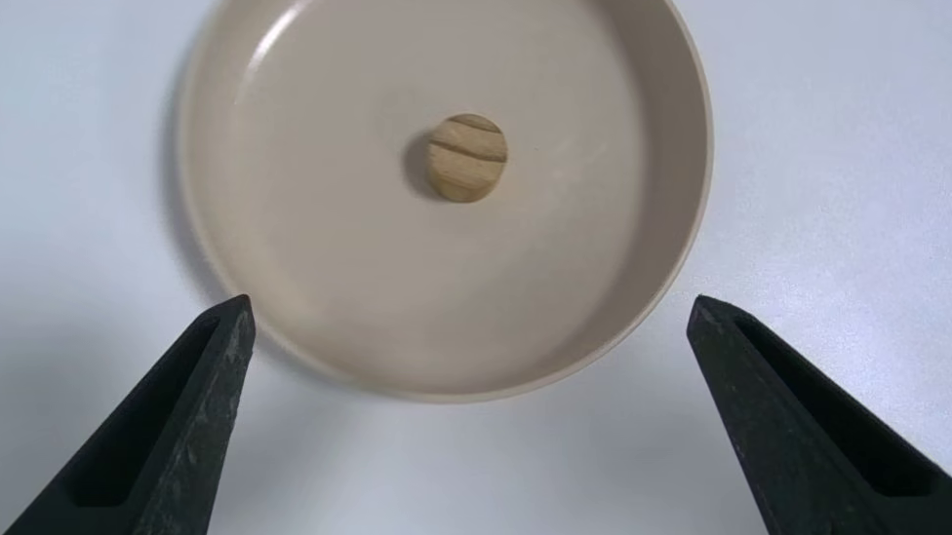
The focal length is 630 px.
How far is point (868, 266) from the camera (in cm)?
27.6
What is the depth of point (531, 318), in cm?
27.1
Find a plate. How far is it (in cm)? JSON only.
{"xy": [287, 224], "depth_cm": 27.6}
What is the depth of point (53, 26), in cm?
29.0
